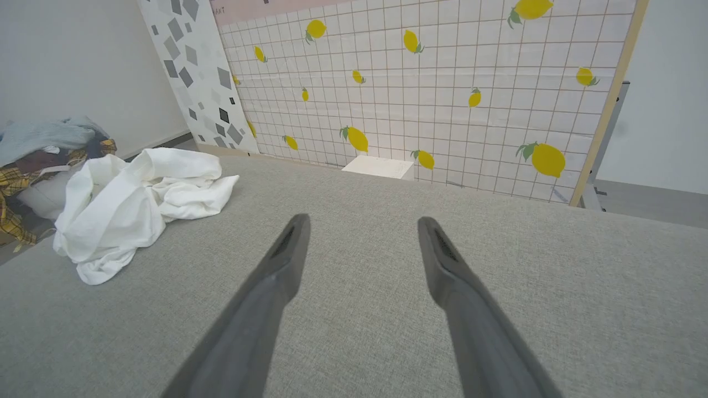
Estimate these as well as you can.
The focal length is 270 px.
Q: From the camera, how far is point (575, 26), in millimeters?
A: 551 millimeters.
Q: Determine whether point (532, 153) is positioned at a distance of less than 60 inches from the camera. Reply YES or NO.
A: YES.
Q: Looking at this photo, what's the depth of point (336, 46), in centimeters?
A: 84.8 centimeters.
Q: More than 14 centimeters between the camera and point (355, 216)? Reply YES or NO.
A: YES.
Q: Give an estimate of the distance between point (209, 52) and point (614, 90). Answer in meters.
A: 1.354 meters.
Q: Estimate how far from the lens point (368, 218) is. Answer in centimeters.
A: 31.9 centimeters.
